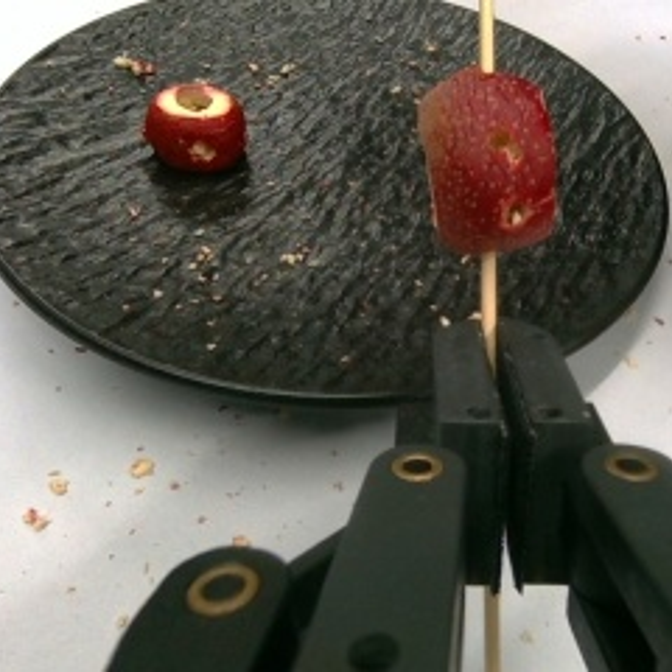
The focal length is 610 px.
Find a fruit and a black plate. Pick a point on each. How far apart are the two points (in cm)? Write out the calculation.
Fruit: at (197, 133), depth: about 18.0 cm
Black plate: at (261, 281), depth: about 16.3 cm
Difference across the image: about 5.2 cm
Depth difference = 18.0 - 16.3 = 1.7 cm
Straight-line distance = sqrt(difference across the image^2 + depth difference^2) = sqrt(5.2^2 + 1.7^2) = 5.5 cm
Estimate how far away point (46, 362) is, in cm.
15.2
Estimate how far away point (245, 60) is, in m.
0.229
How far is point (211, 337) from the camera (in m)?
0.140
